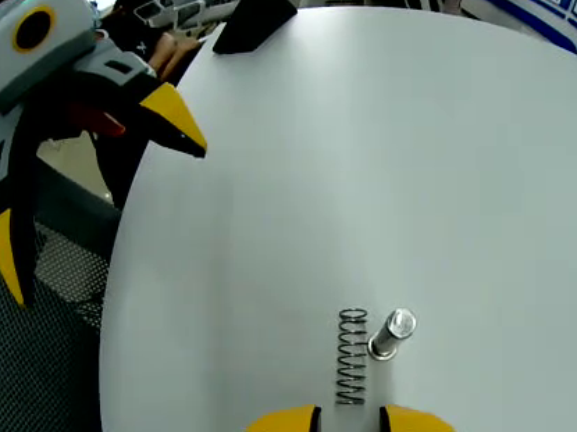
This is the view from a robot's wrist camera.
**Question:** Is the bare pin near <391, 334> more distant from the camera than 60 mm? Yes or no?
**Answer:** Yes

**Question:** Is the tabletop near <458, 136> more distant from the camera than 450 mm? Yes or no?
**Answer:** No

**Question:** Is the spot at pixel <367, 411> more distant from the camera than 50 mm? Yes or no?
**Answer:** Yes

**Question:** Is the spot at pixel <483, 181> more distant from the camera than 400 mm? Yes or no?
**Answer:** No

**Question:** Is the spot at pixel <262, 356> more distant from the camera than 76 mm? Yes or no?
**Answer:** Yes

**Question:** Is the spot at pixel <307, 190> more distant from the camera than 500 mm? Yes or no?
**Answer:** No

